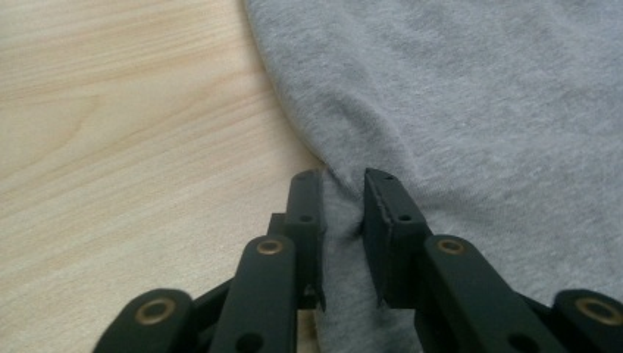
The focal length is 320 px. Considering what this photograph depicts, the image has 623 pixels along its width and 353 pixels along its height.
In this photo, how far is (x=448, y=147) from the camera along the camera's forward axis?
11.2cm

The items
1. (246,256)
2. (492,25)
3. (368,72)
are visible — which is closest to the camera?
(246,256)

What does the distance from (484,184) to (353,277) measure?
2.07 inches

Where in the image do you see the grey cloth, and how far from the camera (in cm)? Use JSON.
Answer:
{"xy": [476, 94], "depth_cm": 13.5}

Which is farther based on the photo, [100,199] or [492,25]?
[492,25]

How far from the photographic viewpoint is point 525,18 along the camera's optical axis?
168 millimetres

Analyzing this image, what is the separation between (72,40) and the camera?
0.462 ft

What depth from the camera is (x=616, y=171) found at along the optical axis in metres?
0.117

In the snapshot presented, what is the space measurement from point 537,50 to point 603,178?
0.077 metres

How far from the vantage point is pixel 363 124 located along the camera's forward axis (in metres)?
0.105

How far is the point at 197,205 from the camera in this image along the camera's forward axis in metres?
0.115

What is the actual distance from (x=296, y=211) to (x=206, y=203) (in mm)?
51

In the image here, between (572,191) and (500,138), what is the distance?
2.9 centimetres

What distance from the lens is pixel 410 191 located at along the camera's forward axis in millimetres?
100

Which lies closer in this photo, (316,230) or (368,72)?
(316,230)

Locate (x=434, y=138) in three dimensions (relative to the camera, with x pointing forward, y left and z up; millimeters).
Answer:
(114, -44, 14)

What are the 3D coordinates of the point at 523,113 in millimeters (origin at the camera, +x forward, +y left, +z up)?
(132, -88, 26)

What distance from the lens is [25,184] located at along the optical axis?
0.113 m
